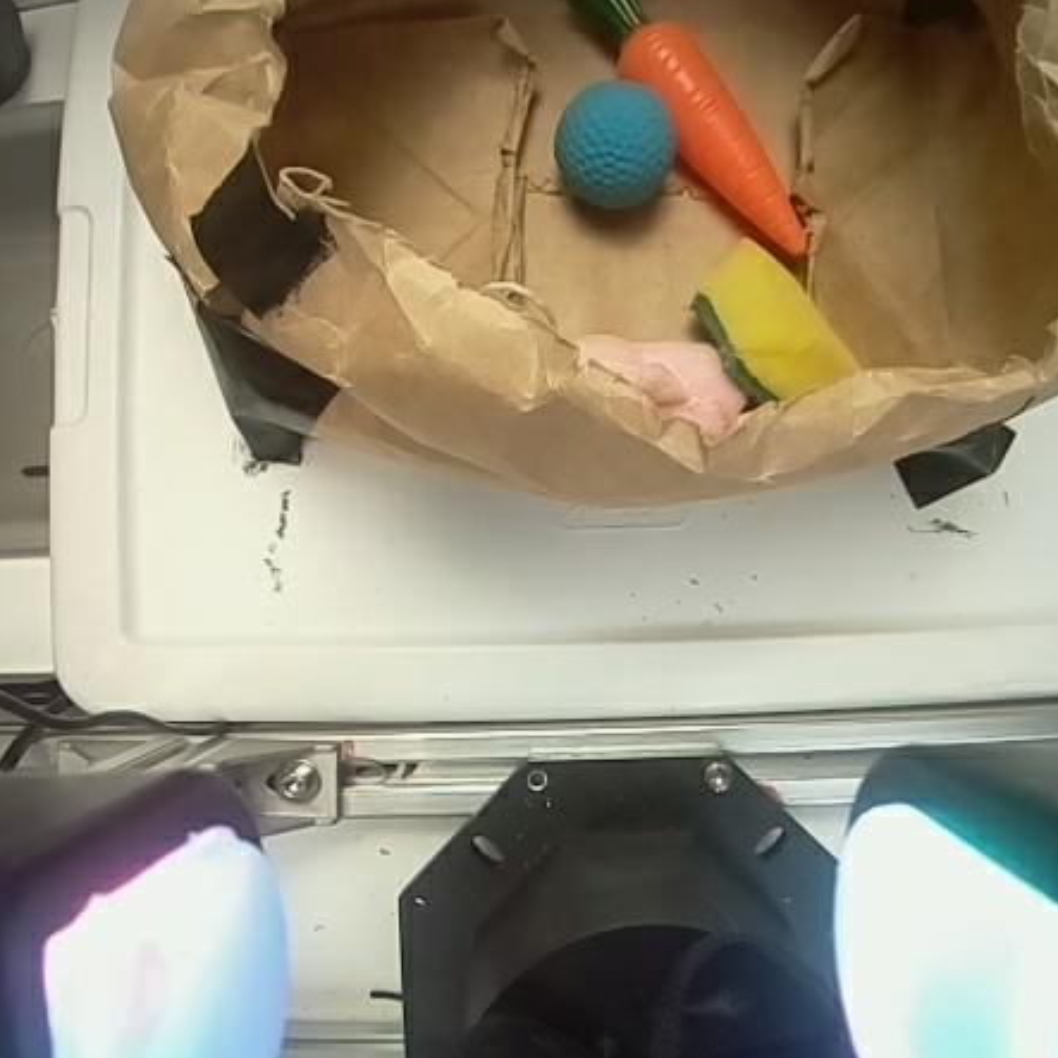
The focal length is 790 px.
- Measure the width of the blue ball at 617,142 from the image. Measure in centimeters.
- Something like 4.0 cm.
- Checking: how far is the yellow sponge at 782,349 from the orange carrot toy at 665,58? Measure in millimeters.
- ~115 mm
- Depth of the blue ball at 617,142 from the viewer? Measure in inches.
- Looks like 9.9 in.
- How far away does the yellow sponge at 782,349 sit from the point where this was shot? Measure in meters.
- 0.240 m from the camera.
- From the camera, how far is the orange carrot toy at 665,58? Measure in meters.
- Close to 0.265 m.
